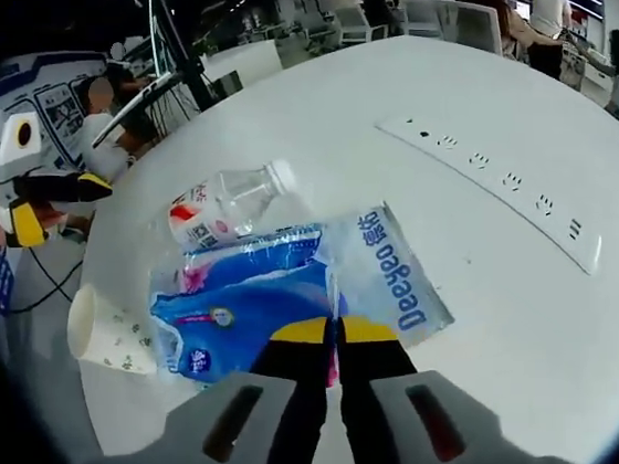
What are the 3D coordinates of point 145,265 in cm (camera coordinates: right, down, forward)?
(-20.6, 4.7, 23.7)

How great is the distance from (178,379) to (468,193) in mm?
300

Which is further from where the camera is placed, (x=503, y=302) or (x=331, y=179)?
(x=331, y=179)

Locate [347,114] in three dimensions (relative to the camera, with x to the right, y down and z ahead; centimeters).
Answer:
(5.2, -16.6, 29.5)

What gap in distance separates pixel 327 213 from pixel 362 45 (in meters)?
0.708

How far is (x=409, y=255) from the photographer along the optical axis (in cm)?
13.3

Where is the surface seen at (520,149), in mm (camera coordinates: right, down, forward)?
(243, -90, 173)

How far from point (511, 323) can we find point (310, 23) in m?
5.140

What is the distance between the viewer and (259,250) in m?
0.166

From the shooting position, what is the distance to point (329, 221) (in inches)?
7.71

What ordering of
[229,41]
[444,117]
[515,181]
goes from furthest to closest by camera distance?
[229,41] → [444,117] → [515,181]

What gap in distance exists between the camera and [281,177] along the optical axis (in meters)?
0.192

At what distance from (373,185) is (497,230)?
0.396 ft

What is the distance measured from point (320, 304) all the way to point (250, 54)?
202.1 cm

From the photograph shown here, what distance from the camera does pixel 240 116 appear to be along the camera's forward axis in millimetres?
402

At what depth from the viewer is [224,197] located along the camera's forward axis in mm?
179

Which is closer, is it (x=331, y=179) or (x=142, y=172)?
(x=331, y=179)

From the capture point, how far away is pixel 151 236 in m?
0.264

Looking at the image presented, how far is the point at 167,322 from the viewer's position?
13.3 centimetres

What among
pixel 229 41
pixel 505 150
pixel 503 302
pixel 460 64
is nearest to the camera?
pixel 503 302

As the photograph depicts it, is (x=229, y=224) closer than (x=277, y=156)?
Yes

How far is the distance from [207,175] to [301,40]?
518.5 centimetres

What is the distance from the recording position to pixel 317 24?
125.45 inches
